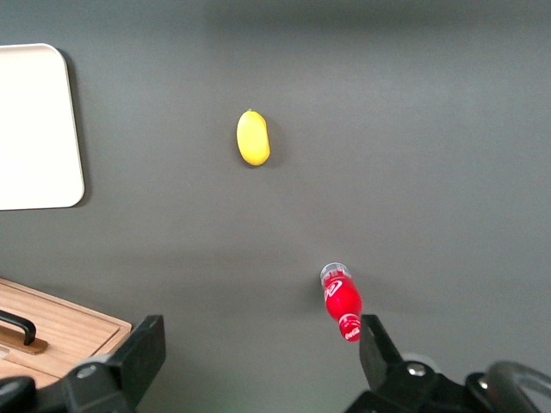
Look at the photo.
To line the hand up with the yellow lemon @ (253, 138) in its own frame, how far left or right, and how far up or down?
Move 3.2 cm to the left and 11.2 cm up.
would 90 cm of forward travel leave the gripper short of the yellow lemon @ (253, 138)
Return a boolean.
False
